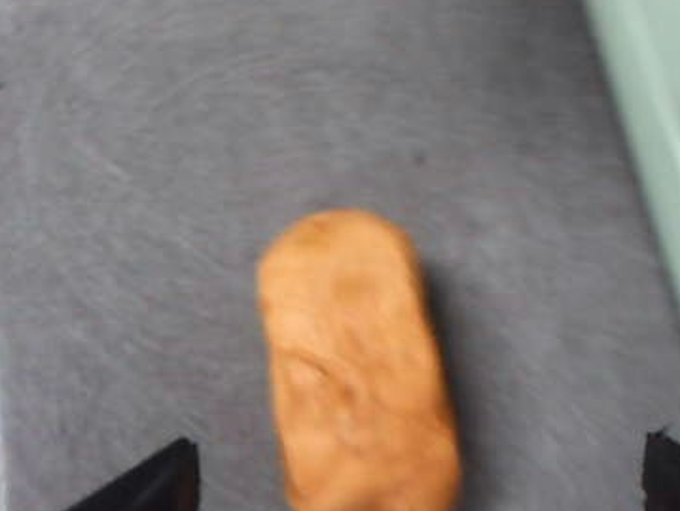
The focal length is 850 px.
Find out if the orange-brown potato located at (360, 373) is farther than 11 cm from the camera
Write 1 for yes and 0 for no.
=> 1
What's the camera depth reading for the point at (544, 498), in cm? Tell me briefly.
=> The depth is 26.5 cm.
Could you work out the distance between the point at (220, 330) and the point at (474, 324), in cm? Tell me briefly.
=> approx 8.3 cm
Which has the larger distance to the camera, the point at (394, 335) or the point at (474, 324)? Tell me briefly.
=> The point at (474, 324), by depth.
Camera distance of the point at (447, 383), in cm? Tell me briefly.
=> It's roughly 27.5 cm from the lens.
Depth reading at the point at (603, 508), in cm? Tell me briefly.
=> Roughly 26.4 cm.
